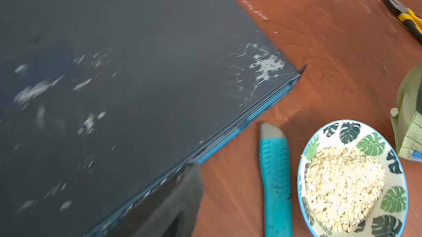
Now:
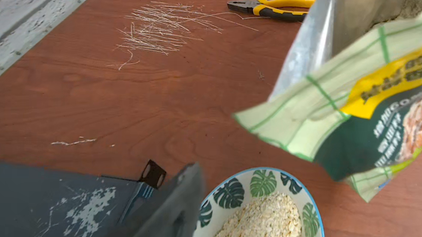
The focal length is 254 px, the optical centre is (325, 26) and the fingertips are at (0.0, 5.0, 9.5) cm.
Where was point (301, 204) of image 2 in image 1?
[392, 182]
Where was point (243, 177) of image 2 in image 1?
[363, 129]
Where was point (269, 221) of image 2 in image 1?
[365, 173]
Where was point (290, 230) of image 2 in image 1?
[371, 192]
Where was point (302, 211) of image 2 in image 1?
[390, 188]
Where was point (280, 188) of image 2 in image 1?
[381, 158]
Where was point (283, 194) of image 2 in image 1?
[380, 165]
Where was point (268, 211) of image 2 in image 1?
[368, 166]
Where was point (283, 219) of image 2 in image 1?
[372, 180]
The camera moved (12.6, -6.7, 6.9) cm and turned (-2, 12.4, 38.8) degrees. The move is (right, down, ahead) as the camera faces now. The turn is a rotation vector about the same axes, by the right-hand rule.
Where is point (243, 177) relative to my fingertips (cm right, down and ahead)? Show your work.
Same point in image 1: (363, 129)
Lens distortion: small
With the camera's turn undone = (363, 129) rotated by (2, -12.4, -38.8) degrees = (362, 89)
Disparity in x = 362 - 243 = 119 px
Pixels from centre = 362 - 325 = 37 px
Depth = (focal length * move right - pixels from centre * move ahead) / disparity = (254 * 12.6 - 37 * 6.9) / 119 = (3200.4 - 255.3) / 119 = 2945.1 / 119 = 24.7 cm
Right of the camera ≈ -8.0 cm
Down from the camera ≈ 13.8 cm
From the fingertips = (right, down, depth) - fingertips = (-8.0, 13.8, 24.7) - (0.0, 5.0, 9.5) = (-8.0, 8.8, 15.2) cm
Between the fingers? no
